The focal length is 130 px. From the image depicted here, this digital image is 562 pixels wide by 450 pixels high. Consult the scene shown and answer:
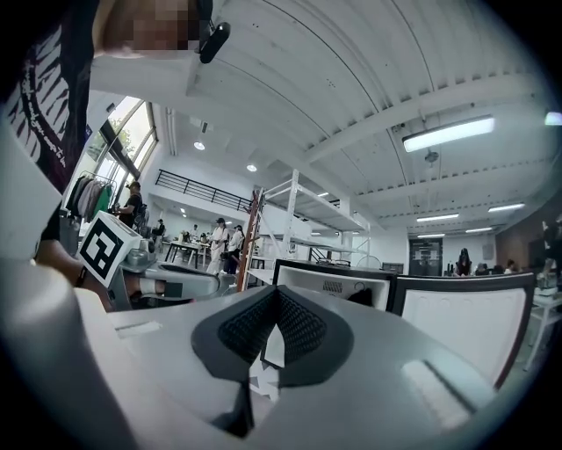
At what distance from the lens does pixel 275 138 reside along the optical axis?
173.1 cm

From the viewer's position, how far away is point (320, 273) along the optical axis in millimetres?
421

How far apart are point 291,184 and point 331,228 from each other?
1.664 metres

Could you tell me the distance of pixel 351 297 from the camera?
1.583 feet

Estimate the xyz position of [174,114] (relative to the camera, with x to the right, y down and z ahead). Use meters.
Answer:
(-3.613, -3.631, 3.070)

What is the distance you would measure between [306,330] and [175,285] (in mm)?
152

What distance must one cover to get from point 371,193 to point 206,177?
261.81 inches

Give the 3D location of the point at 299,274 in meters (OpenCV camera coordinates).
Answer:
(0.097, 0.274, 0.641)

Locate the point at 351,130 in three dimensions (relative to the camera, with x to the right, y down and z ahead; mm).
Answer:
(911, -1142, 1370)

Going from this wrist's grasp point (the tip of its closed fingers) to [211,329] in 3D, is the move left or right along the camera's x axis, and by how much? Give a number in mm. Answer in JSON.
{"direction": "left", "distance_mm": 24}

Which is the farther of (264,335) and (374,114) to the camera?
(374,114)

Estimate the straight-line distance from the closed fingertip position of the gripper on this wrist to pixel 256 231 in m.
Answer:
1.404

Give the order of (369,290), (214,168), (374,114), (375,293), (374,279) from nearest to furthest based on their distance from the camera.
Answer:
1. (374,279)
2. (375,293)
3. (369,290)
4. (374,114)
5. (214,168)

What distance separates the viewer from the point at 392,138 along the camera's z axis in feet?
4.292

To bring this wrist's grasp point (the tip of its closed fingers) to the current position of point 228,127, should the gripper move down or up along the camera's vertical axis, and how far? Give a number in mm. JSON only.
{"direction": "up", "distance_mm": 1215}

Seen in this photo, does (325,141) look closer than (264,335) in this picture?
No

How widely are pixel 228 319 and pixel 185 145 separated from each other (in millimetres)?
7092

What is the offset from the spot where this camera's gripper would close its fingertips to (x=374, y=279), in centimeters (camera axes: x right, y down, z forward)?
(29.9, 12.7, 23.2)

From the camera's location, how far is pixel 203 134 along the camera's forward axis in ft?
13.457

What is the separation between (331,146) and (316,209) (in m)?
0.932

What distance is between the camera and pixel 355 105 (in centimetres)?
109.7

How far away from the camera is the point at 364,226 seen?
6.743 ft

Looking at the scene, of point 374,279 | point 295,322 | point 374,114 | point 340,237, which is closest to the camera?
point 295,322

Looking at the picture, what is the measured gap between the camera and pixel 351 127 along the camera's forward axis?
1.362m

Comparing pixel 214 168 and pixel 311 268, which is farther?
pixel 214 168

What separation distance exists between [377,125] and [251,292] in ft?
6.237

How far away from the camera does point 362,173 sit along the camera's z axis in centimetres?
224.4
